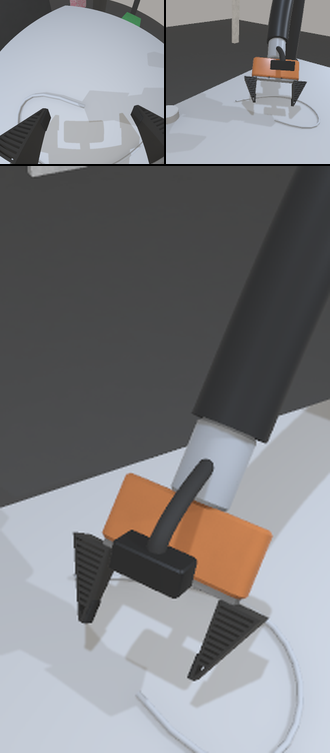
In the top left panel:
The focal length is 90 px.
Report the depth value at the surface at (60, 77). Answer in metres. It's about 0.153 m away.
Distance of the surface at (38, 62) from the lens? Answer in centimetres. About 16.9 cm.
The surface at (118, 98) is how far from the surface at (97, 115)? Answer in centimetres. Around 4.7 cm, point to point.
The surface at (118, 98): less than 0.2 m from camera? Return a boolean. true
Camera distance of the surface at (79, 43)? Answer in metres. About 0.189 m from the camera.
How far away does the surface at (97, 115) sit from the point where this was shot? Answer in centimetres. Somewhere near 12.7 cm.
